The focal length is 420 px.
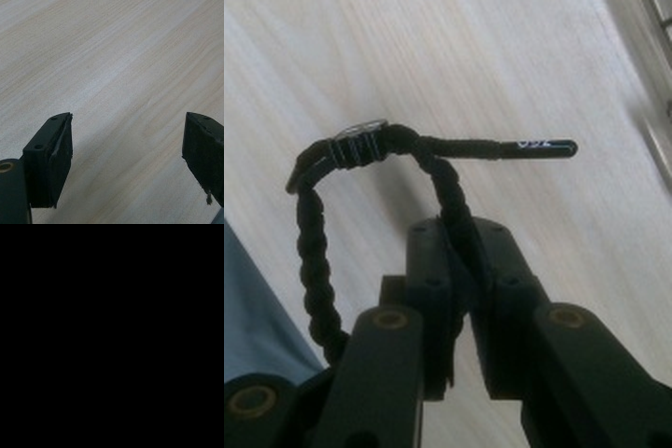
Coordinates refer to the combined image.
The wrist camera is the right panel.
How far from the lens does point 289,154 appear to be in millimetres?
138

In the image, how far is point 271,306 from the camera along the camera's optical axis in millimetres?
197

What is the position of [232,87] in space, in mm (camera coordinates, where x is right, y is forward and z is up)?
(-72, 133, 46)

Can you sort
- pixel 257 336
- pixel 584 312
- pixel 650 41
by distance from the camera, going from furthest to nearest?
1. pixel 257 336
2. pixel 650 41
3. pixel 584 312

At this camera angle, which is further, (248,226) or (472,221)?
(248,226)

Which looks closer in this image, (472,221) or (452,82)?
(472,221)

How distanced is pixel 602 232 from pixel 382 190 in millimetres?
74

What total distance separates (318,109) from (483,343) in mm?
94

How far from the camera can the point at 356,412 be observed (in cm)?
5.2

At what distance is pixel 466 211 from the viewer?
0.091 m

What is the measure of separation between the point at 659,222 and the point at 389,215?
8.8cm

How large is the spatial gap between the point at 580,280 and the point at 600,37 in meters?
0.077

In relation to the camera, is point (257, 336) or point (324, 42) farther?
point (257, 336)

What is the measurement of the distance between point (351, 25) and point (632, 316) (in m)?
0.133

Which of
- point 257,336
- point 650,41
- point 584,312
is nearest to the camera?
point 584,312

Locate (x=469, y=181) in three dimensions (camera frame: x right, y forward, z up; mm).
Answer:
(7, 138, 14)

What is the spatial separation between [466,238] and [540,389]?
3.4 centimetres

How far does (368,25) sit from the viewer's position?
0.418ft

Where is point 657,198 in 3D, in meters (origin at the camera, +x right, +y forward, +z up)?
(0.066, 0.137, 0.008)

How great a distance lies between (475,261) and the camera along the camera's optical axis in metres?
0.087

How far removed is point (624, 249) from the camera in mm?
141

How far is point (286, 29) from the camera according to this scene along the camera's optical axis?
12.8 centimetres

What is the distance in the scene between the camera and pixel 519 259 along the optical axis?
0.086 metres
